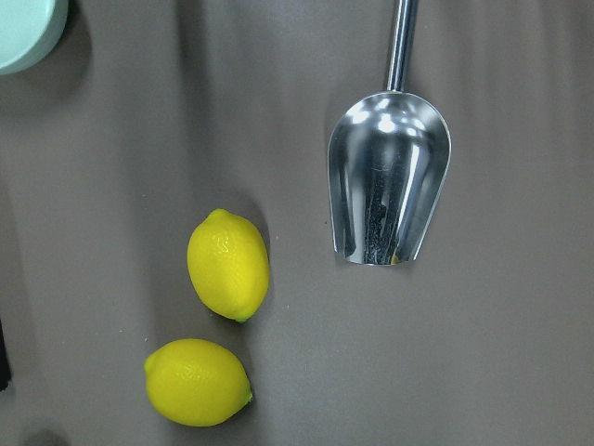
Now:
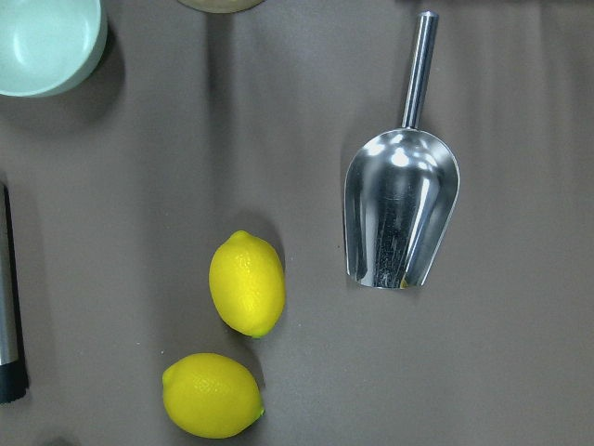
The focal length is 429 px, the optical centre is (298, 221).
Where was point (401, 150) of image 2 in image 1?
[388, 116]
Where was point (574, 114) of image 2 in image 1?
[575, 71]
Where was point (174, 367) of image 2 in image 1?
[156, 354]
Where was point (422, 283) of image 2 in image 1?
[415, 258]
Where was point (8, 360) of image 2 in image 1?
out of view
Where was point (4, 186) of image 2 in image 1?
out of view
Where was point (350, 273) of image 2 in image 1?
[338, 250]
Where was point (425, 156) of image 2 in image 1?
[414, 121]
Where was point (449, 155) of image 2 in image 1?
[439, 119]
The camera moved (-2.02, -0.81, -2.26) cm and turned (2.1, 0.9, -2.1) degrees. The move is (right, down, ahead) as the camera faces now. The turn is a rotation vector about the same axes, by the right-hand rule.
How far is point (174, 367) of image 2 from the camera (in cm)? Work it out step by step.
Match in image 1: (156, 354)
Lens distortion: small
Corrected for the turn = (156, 354) rotated by (-2.1, -0.9, 2.1) degrees = (142, 367)
Parallax in x = 142 - 174 = -32 px
Pixels from centre = 142 - 298 = -156 px
Depth = (focal length · move right - pixels from centre · move ahead) / parallax = (429 · (-2.02) - (-156) · (-2.26)) / (-32) = (-866.58 - 352.56) / (-32) = -1219.14 / (-32) = 38.1 cm
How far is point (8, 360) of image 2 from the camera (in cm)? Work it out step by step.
Match in image 1: out of view, so can't triangulate
Estimated depth ≈ 39.1 cm
